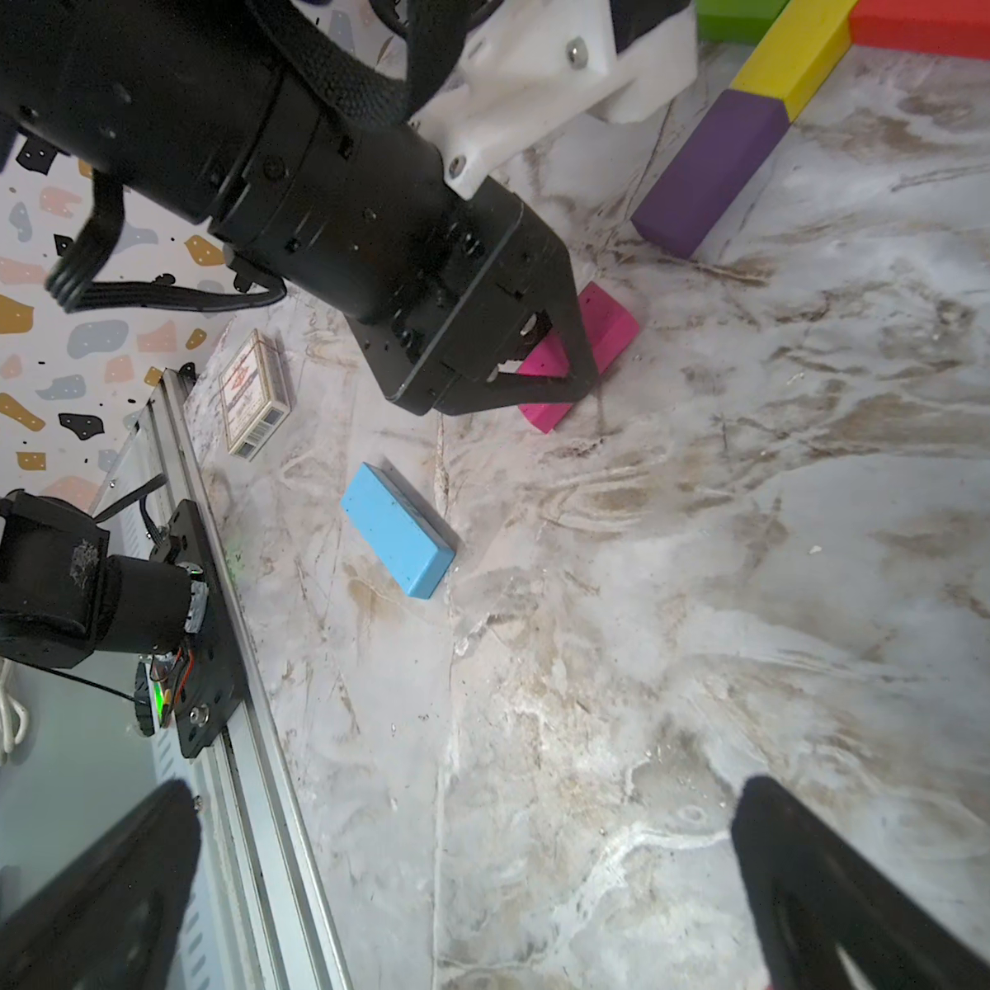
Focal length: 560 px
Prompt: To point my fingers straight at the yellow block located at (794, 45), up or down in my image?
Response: up

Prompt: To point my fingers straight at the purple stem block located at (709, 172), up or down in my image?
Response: up

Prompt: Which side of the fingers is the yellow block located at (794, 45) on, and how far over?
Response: right by 12.7 cm

